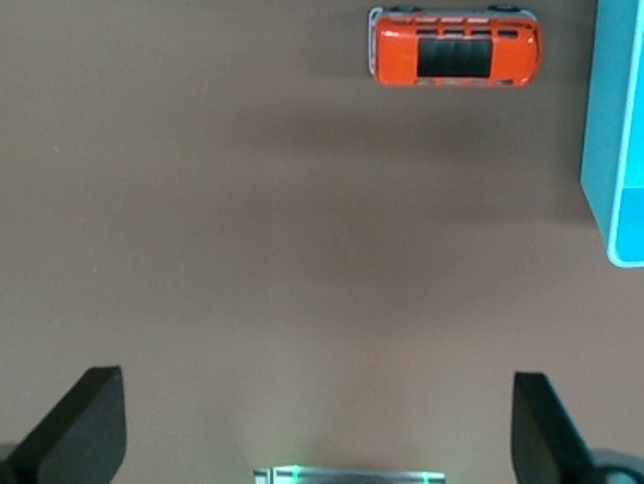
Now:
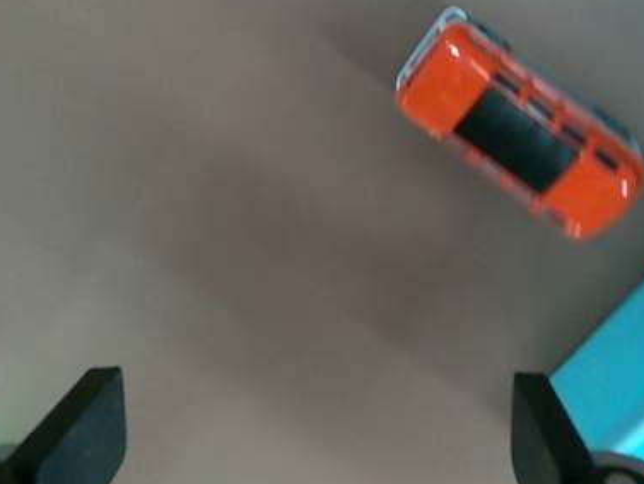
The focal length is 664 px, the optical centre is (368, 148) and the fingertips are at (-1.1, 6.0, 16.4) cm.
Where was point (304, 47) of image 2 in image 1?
[306, 87]
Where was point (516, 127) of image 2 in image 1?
[446, 50]
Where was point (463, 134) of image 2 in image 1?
[424, 74]
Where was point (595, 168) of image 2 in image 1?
[506, 41]
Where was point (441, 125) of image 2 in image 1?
[410, 78]
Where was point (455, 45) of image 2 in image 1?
[387, 30]
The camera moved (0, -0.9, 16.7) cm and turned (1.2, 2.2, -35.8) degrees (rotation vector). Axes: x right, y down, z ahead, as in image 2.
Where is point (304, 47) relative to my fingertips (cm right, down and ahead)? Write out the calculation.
Same point in image 1: (306, 87)
Lens distortion: small
Corrected for the turn = (306, 87) rotated by (-1.2, -2.2, 35.8) degrees = (325, 67)
Disparity in x = 325 - 304 = 21 px
Pixels from centre = 325 - 368 = -43 px
Depth = (focal length × move right - pixels from centre × move ahead) / disparity = (664 × 0 - (-43) × 16.7) / 21 = (0 - (-718.1)) / 21 = 718.1 / 21 = 34.2 cm
Right of the camera = (x - centre x) × depth / focal length = (304 - 368) × 34.2 / 664 = -3.3 cm
Down from the camera = (y - centre y) × depth / focal length = (47 - 148) × 34.2 / 664 = -5.2 cm
From the fingertips = (right, down, depth) - fingertips = (-3.3, -5.2, 34.2) - (-1.1, 6.0, 16.4) = (-2.2, -11.2, 17.8) cm
Between the fingers? no
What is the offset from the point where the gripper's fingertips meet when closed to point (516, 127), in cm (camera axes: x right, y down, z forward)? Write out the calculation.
Same point in image 1: (446, 50)
Lens distortion: small
Corrected for the turn = (446, 50) rotated by (-1.2, -2.2, 35.8) degrees = (460, 120)
Disparity in x = 460 - 516 = -56 px
Pixels from centre = 460 - 368 = 92 px
Depth = (focal length × move right - pixels from centre × move ahead) / disparity = (664 × 0 - 92 × 16.7) / (-56) = (0 - 1536.4) / (-56) = -1536.4 / (-56) = 27.4 cm
Right of the camera = (x - centre x) × depth / focal length = (516 - 368) × 27.4 / 664 = 6.1 cm
Down from the camera = (y - centre y) × depth / focal length = (127 - 148) × 27.4 / 664 = -0.9 cm
From the fingertips = (right, down, depth) - fingertips = (6.1, -0.9, 27.4) - (-1.1, 6.0, 16.4) = (7.2, -6.9, 11.0) cm
Between the fingers? no
